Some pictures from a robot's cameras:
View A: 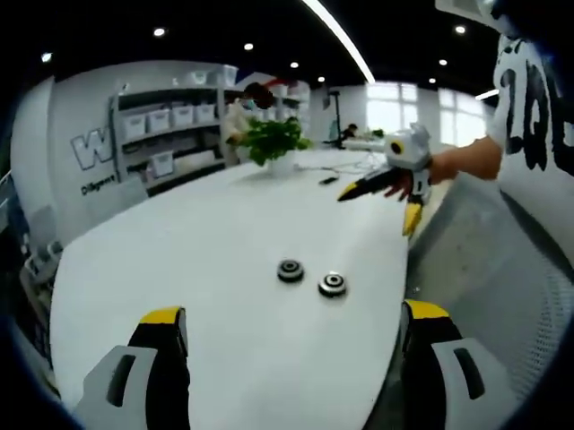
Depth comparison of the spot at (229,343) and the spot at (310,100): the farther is the spot at (310,100).
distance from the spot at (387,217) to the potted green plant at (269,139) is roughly 25 inches
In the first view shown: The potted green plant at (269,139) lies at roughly 33 inches from the camera.
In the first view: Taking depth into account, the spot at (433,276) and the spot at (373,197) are 16 inches apart.
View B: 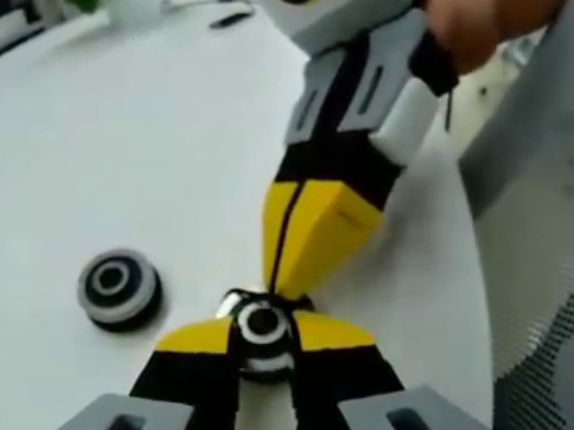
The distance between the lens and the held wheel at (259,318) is 5 inches.
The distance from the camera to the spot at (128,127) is 11 inches.
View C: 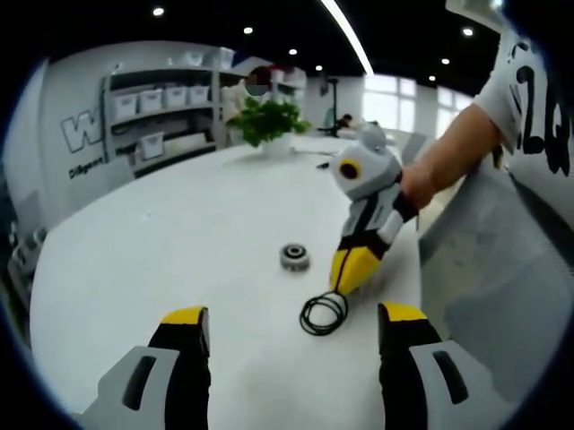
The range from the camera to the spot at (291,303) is 8 inches.
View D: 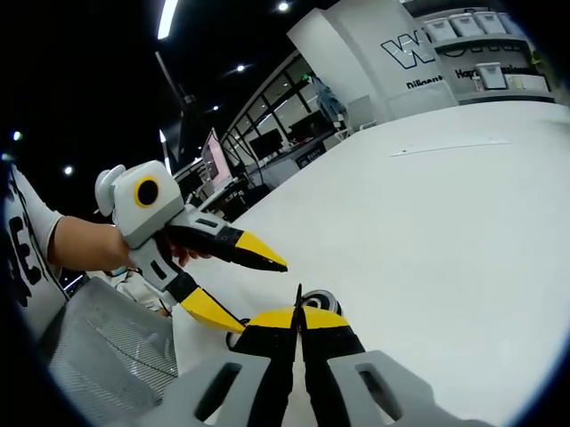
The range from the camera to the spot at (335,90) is 78 inches.
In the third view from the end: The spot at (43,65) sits 19 inches from the camera.
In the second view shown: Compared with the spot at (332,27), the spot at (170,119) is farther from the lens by 6 inches.
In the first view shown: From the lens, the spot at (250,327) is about 9 inches away.
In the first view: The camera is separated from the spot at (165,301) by 10 inches.
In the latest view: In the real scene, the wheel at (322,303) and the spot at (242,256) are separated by 3 inches, point to point.
